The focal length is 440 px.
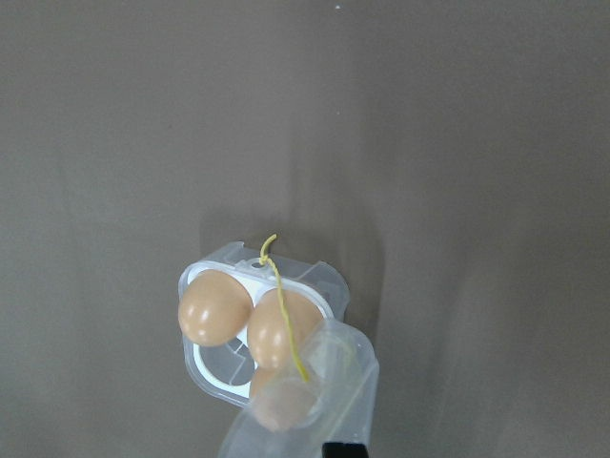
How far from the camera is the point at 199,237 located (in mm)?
302

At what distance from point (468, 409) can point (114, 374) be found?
312mm

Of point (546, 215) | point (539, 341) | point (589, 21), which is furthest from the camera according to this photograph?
point (539, 341)

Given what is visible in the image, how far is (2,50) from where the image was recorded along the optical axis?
0.316 m

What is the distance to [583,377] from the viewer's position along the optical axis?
22.6 centimetres

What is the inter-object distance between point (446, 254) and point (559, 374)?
8.6 cm

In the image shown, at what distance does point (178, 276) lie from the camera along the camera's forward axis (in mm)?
325

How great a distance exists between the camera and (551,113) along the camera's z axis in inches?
7.49

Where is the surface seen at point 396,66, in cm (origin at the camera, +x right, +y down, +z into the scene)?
(4.3, -7.7, 21.0)

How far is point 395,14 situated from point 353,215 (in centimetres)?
10.2

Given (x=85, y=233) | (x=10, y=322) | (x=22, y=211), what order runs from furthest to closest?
(x=10, y=322), (x=22, y=211), (x=85, y=233)

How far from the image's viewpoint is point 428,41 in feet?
0.657

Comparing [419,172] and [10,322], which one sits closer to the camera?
[419,172]

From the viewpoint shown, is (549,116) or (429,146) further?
(429,146)

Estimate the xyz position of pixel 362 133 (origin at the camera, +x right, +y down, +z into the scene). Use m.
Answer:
(0.029, -0.049, 0.228)

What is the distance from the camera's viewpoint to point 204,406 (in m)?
0.369

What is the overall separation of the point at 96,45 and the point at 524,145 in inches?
10.13

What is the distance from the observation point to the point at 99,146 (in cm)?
31.0

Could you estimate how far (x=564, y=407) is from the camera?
0.236 m

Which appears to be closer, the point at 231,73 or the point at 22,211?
the point at 231,73

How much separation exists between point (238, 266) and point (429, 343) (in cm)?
11.9

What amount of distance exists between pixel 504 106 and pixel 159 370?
0.330 m

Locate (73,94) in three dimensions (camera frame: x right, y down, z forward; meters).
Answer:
(-0.160, -0.091, 0.302)
